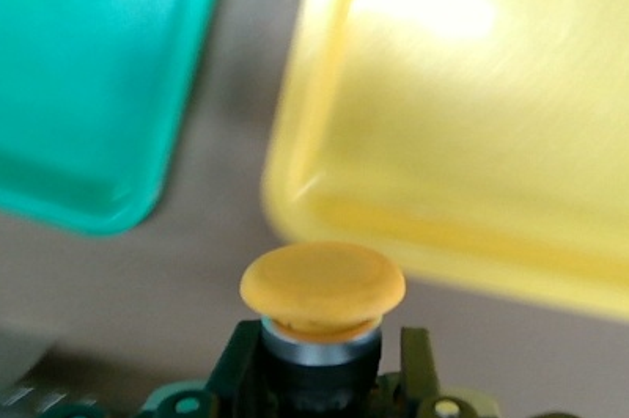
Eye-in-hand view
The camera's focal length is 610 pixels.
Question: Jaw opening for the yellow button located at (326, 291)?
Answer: 3.7 centimetres

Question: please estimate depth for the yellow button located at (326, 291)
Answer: 13.4 centimetres

